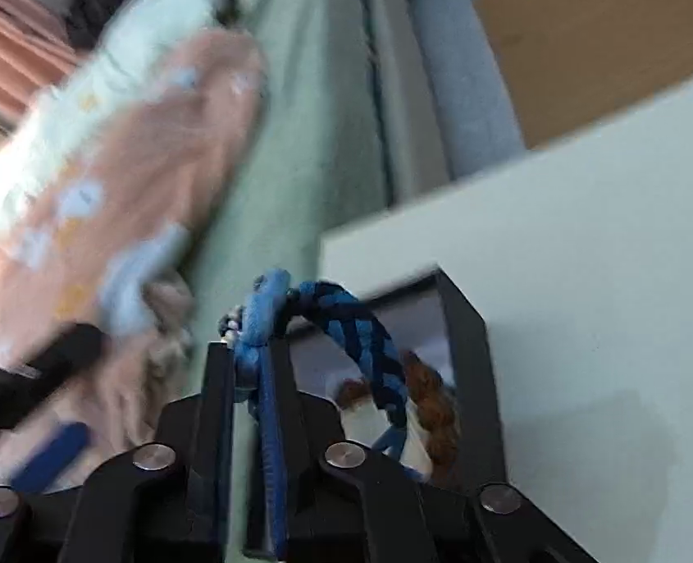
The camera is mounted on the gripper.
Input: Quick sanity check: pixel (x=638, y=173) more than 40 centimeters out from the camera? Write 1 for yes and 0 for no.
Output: 0
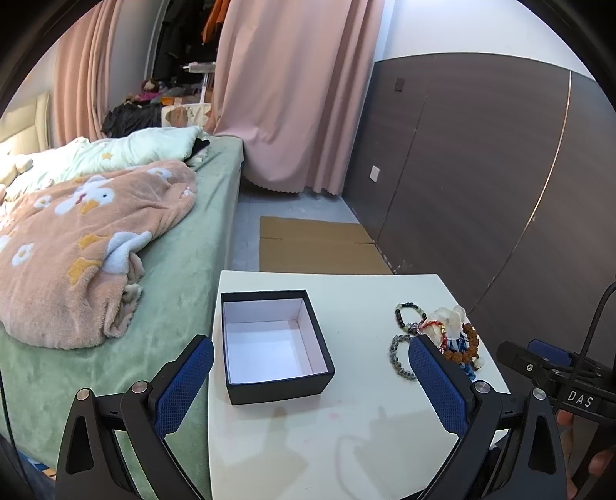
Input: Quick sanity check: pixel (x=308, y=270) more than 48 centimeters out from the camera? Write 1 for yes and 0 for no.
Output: 1
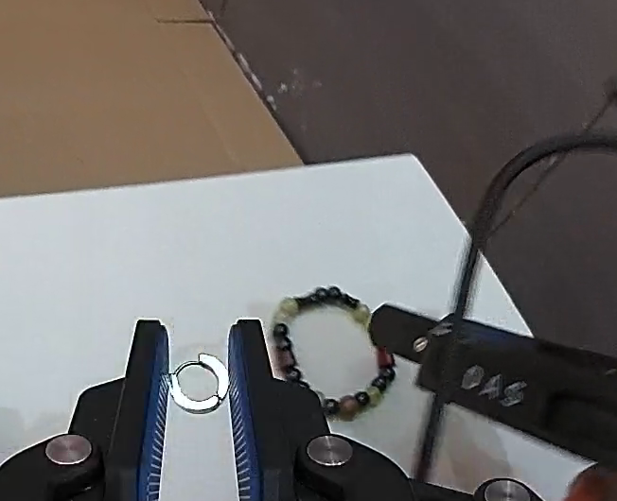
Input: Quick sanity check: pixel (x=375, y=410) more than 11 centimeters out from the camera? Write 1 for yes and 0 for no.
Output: 1
